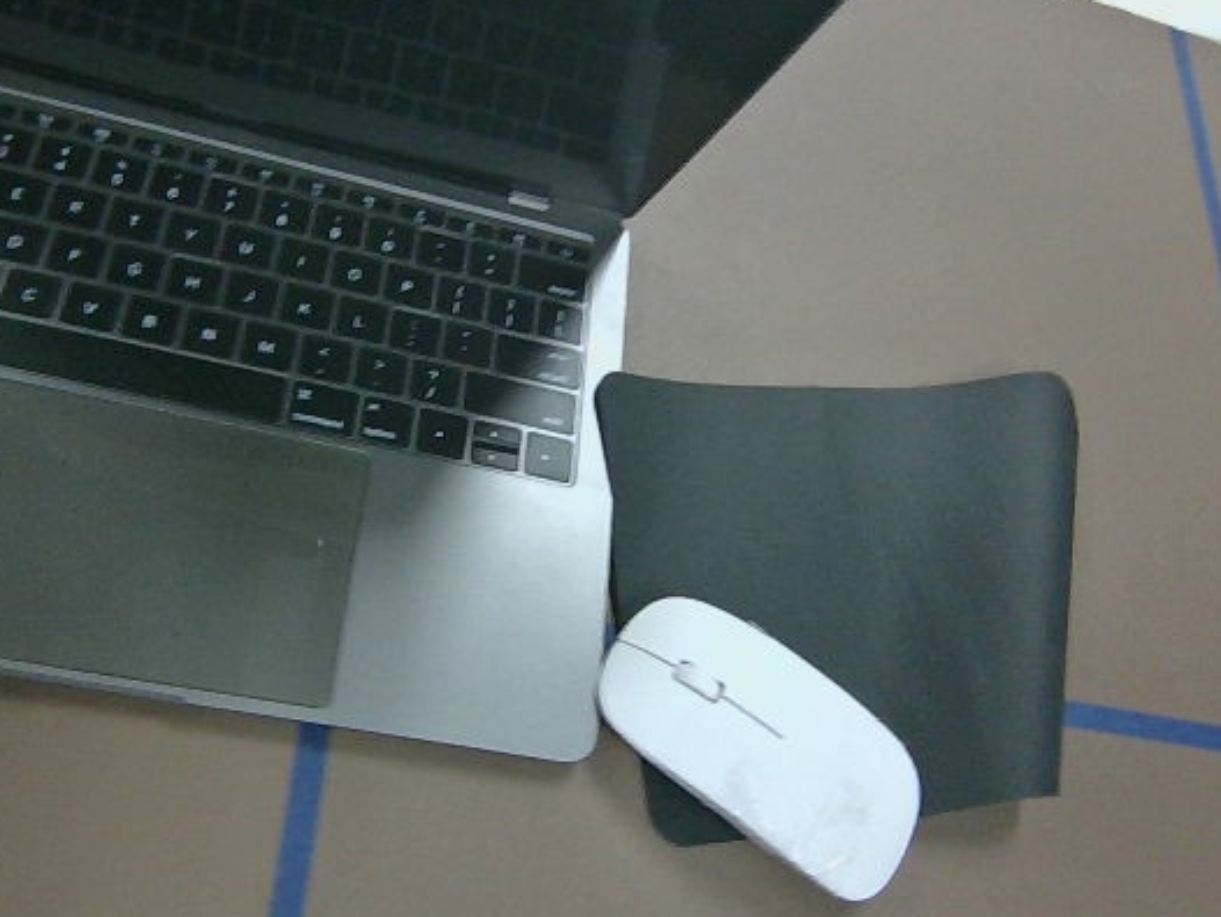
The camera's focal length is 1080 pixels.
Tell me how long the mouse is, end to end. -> Roughly 0.12 m.
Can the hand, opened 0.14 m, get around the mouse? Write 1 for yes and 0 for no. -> 1
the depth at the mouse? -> Roughly 0.35 m.
